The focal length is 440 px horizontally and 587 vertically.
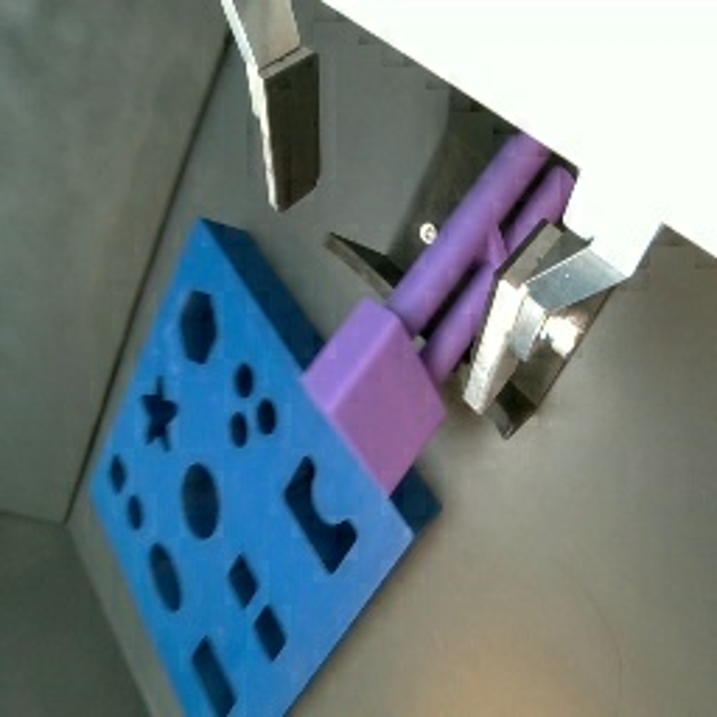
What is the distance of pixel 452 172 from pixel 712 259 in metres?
0.14

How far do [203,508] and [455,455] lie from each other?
203 mm

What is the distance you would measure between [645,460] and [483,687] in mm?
141

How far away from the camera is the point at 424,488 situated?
28.2cm

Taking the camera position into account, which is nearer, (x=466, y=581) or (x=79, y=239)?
(x=466, y=581)

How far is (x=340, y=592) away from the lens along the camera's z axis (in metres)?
0.27

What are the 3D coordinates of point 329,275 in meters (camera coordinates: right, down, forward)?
(-0.015, -0.048, 0.324)

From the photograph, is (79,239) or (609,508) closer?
(609,508)

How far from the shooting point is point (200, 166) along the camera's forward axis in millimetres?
392

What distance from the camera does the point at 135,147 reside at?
0.38 meters

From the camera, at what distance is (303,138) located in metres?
0.15

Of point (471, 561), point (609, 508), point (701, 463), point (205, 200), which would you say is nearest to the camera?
point (701, 463)

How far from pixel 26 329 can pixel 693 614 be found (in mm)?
540

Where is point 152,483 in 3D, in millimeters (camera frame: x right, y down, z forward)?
(-160, 74, 354)

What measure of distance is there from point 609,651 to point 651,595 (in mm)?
33

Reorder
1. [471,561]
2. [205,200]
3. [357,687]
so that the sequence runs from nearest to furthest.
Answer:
[471,561]
[357,687]
[205,200]

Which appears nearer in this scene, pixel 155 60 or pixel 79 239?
pixel 155 60

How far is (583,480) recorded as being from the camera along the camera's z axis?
0.792ft

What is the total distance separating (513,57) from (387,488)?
15.2 centimetres

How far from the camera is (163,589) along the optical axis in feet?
1.18

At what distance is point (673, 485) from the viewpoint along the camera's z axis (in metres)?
0.22

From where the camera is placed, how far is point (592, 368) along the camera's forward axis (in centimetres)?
23.8

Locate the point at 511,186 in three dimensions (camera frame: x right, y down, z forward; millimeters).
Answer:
(73, -60, 199)
